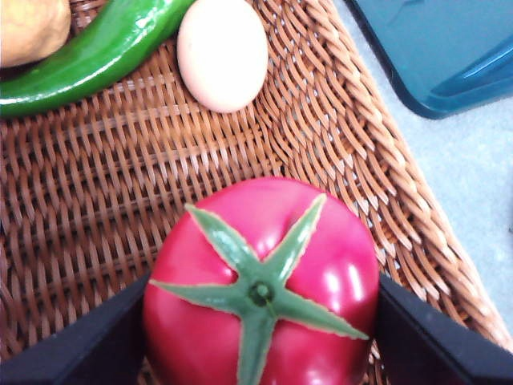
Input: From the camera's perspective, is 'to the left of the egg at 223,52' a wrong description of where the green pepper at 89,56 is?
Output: No
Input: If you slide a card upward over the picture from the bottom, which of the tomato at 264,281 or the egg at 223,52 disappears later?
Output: The egg
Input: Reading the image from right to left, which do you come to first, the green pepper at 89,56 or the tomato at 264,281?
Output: The tomato
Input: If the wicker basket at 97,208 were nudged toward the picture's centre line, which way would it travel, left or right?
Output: Right
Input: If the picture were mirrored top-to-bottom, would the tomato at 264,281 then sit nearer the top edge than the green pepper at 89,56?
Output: Yes
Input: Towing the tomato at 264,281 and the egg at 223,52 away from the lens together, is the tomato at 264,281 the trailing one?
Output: Yes
